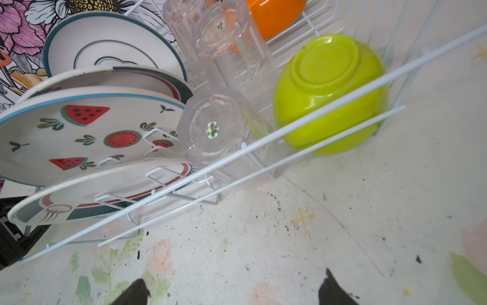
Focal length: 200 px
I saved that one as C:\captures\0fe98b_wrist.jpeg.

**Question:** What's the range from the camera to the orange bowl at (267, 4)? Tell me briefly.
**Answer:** 28.5 cm, roughly.

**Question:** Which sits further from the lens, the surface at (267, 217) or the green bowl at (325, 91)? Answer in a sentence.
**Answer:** The surface at (267, 217), it's more distant.

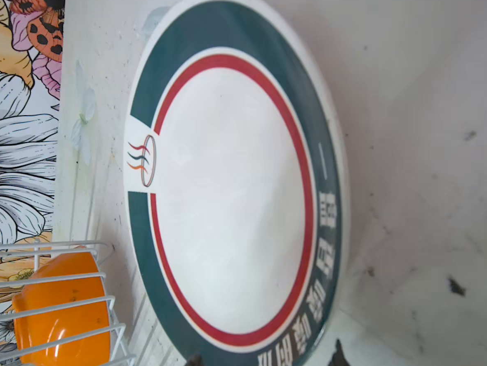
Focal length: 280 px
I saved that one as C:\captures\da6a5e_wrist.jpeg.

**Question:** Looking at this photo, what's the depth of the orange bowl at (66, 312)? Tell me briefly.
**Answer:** Looks like 23.0 cm.

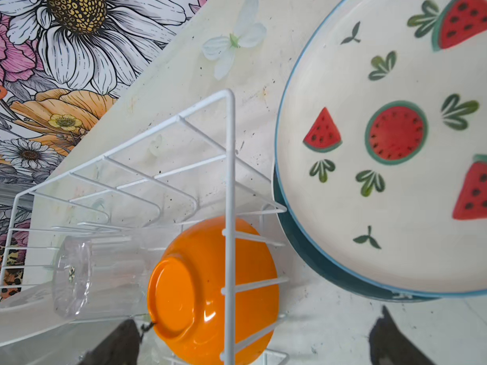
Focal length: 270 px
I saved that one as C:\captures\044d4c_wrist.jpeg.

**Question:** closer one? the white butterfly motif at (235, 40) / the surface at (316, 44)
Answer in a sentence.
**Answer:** Pretty sure it's the surface at (316, 44).

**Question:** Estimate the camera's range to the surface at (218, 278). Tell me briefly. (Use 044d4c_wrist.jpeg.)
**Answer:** Around 17.8 cm.

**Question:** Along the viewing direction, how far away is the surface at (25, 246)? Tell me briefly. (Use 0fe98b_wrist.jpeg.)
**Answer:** 19.5 cm.

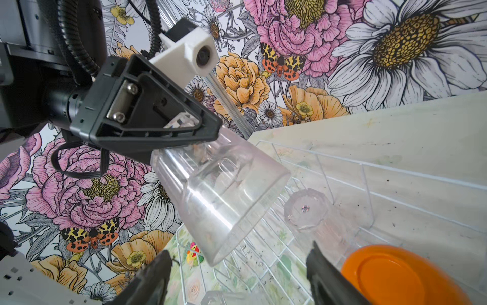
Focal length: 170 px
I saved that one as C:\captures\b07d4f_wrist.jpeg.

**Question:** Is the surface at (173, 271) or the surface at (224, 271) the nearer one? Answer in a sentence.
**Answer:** The nearer one is the surface at (224, 271).

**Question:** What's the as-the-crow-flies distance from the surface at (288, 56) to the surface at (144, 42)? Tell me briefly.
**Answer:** 55.8 cm or so.

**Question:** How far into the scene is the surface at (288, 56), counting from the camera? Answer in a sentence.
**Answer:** I'd say 51.9 cm.

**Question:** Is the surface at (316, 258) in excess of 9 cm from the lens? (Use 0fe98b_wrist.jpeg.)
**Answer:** Yes.

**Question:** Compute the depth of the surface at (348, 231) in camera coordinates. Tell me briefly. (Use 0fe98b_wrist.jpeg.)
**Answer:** 19.5 cm.

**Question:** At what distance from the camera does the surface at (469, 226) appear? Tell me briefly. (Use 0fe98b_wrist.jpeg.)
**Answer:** Close to 16.7 cm.

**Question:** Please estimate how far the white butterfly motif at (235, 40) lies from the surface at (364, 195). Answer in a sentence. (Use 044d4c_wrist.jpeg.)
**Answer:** My estimate is 26.9 cm.

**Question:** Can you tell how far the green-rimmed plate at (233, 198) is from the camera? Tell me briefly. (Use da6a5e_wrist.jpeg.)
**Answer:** Estimated at 14.1 cm.

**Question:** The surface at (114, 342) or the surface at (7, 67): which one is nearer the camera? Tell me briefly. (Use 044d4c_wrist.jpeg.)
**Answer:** The surface at (114, 342), I think.

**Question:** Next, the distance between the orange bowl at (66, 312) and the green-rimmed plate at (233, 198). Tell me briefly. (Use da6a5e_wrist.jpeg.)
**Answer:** About 18.9 cm, straight-line.

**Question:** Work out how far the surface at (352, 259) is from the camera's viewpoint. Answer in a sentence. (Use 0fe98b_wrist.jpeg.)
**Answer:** It's about 18.5 cm away.

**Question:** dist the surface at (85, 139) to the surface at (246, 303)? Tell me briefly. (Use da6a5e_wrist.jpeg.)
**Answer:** ~31.0 cm

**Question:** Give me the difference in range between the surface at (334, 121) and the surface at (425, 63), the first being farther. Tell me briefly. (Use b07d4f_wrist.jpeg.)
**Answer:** Around 17.4 cm deeper.

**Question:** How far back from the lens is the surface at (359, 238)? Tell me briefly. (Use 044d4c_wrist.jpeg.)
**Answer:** Close to 17.1 cm.

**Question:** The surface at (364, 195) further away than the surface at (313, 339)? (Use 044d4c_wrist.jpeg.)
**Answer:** No.

